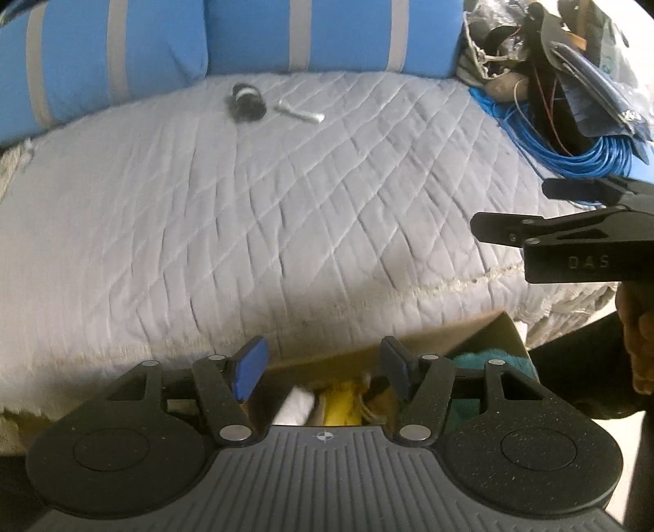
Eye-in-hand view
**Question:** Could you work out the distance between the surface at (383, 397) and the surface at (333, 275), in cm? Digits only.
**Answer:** 12.9

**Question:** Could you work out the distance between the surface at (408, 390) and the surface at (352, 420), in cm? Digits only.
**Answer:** 17.2

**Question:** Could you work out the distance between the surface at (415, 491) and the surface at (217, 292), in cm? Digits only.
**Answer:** 26.0

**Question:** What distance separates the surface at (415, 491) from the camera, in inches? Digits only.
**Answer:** 1.6

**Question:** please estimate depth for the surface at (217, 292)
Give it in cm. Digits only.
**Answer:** 27.3

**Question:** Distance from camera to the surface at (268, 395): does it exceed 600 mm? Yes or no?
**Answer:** no

